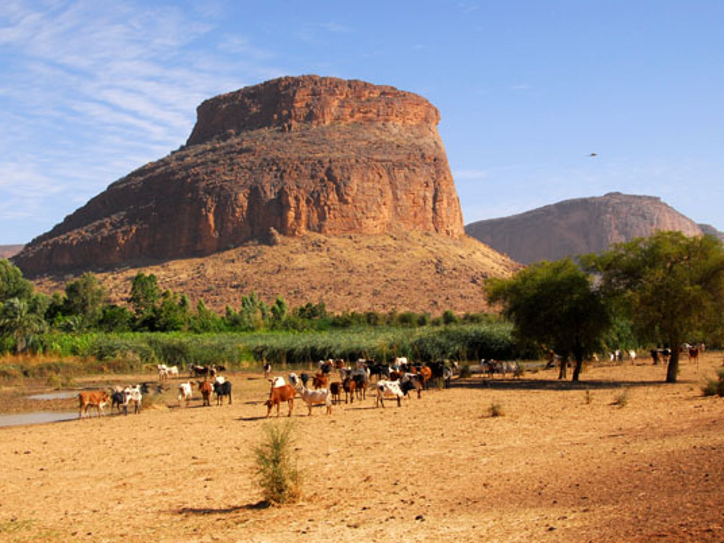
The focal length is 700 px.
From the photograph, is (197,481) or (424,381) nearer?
(197,481)

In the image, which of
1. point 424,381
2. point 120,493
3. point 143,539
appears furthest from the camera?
point 424,381

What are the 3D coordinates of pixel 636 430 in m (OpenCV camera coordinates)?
(5.49, 3.17, 14.14)

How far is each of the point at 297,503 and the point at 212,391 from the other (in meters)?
16.8

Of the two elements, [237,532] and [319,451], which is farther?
[319,451]

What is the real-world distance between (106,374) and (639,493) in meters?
39.3

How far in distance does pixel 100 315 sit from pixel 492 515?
67620 mm

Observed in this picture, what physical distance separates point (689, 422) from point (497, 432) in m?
3.93

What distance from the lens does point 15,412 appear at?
82.9 ft

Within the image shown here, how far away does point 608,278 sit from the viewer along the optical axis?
30.2m

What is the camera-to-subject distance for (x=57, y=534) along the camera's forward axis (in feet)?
28.9

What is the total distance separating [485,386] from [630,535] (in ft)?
71.6

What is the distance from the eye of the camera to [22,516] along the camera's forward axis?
981cm

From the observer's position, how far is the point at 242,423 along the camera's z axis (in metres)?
19.3

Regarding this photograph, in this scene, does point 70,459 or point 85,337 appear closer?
point 70,459

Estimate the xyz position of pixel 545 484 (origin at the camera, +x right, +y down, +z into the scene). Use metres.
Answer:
(2.52, 2.93, 9.74)

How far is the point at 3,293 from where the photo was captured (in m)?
69.0

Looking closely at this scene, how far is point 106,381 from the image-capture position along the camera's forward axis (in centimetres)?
3821

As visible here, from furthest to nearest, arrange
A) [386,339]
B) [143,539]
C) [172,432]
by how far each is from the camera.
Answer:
[386,339], [172,432], [143,539]

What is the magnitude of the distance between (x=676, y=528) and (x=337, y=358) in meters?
40.9

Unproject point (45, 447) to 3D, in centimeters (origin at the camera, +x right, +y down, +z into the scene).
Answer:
(-744, 414, 1633)

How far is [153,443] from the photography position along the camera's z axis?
16181 mm

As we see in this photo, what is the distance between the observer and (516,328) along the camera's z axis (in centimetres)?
3523
